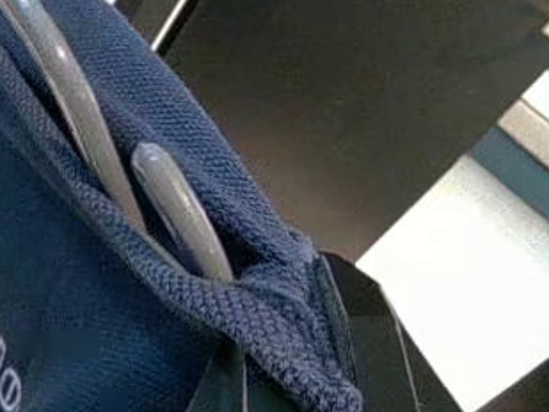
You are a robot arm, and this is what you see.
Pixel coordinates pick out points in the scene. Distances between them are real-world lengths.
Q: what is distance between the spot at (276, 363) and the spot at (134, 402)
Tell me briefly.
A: I get 0.031 meters.
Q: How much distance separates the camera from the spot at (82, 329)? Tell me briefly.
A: 0.109 meters or so.
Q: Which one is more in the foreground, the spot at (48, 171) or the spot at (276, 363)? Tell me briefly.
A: The spot at (276, 363), it seems.
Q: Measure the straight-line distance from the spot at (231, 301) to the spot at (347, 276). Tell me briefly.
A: Roughly 0.020 meters.
